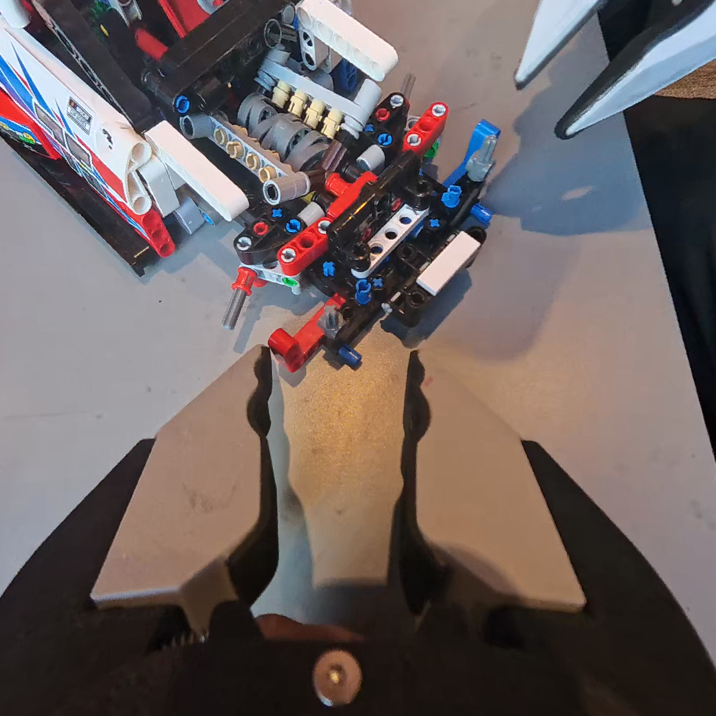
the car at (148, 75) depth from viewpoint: 13 cm
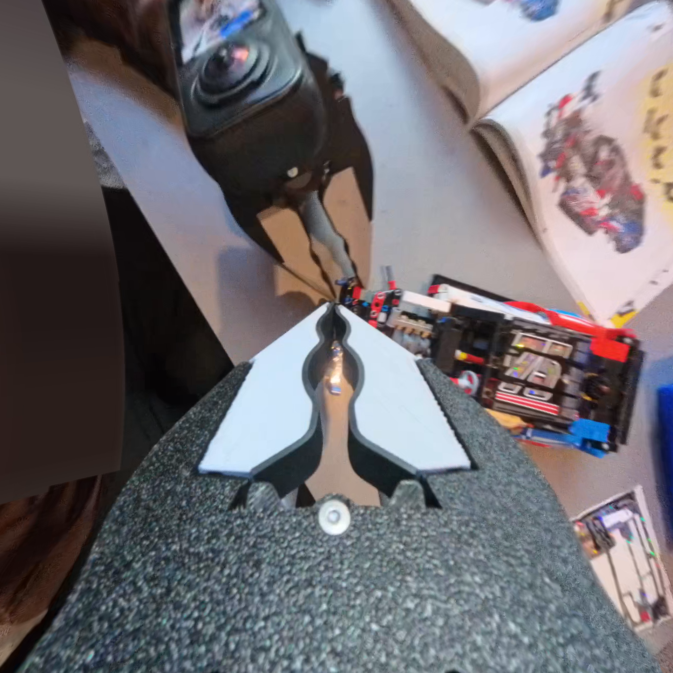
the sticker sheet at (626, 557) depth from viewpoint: 31 cm
